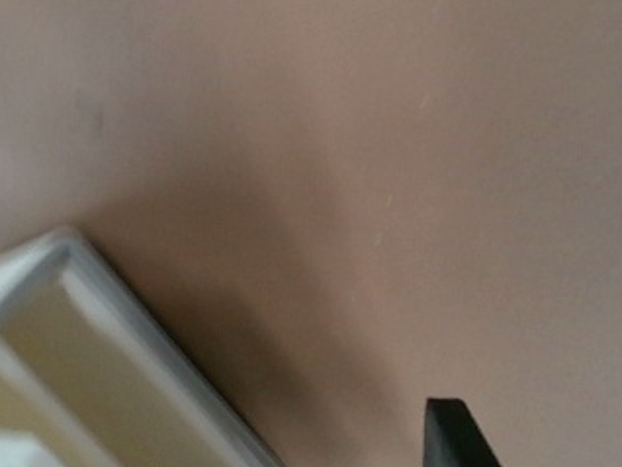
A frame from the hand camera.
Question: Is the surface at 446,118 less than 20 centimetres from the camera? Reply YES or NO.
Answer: NO

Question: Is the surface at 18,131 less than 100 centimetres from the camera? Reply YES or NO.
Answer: YES

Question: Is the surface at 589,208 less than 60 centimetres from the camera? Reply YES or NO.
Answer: YES

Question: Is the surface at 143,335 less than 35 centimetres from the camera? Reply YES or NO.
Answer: NO

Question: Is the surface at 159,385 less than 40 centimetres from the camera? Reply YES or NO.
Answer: NO

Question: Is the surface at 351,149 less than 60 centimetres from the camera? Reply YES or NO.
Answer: YES

